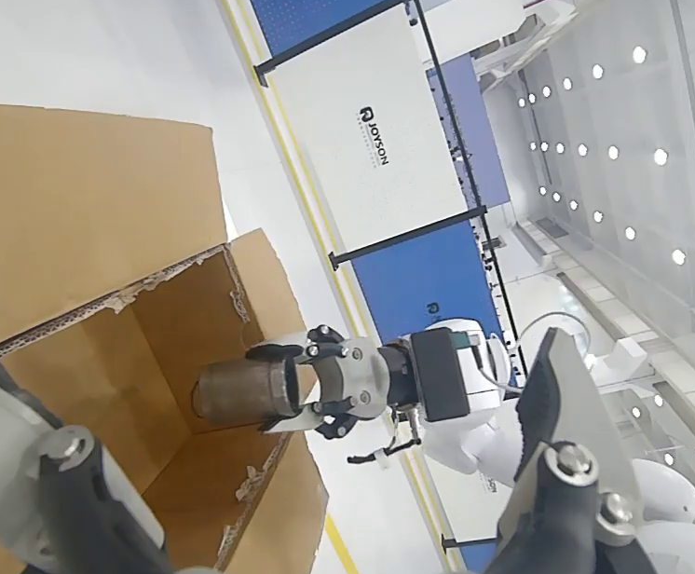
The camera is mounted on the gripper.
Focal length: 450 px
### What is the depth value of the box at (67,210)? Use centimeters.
~26.3 cm.

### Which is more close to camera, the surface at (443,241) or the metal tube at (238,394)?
The metal tube at (238,394).

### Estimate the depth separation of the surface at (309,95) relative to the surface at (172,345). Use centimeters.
~249.0 cm.

